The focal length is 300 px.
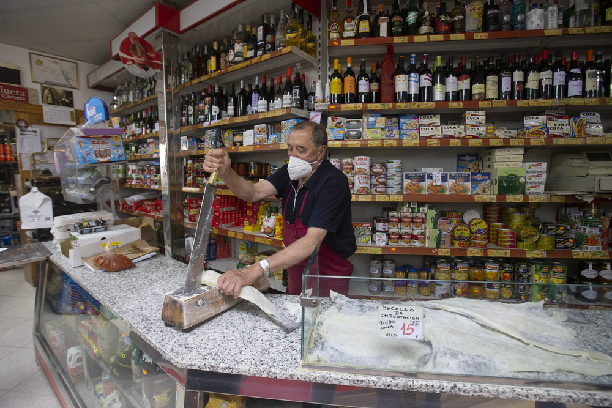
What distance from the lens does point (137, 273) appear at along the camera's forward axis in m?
1.79

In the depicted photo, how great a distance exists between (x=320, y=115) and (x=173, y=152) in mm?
1541

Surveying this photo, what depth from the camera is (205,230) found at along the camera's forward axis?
117cm

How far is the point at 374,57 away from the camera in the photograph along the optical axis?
291 cm

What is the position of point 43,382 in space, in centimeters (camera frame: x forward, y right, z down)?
(233, -207, 141)

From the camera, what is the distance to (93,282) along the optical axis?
1627 mm

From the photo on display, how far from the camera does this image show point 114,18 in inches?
145

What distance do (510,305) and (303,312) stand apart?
703mm

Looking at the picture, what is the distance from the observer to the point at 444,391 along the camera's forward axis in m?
0.73

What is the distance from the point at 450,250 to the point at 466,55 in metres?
1.83

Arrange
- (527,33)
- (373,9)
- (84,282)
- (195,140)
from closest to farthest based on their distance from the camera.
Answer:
(84,282)
(527,33)
(373,9)
(195,140)

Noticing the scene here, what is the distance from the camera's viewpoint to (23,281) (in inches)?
184

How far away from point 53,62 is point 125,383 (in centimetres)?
599

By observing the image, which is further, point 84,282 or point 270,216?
point 270,216

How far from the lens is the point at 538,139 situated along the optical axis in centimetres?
234

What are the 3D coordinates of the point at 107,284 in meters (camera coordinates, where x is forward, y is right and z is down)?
(1.59, -1.07, 0.43)

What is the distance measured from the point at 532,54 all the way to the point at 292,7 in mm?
2104

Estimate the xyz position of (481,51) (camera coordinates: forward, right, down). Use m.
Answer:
(2.70, 1.60, -1.39)

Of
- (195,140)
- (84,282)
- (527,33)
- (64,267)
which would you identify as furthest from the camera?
(195,140)

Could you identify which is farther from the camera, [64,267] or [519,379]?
[64,267]

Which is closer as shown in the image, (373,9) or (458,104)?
(458,104)

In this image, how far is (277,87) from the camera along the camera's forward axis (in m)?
3.38

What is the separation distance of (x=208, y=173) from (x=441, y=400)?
11.4 feet
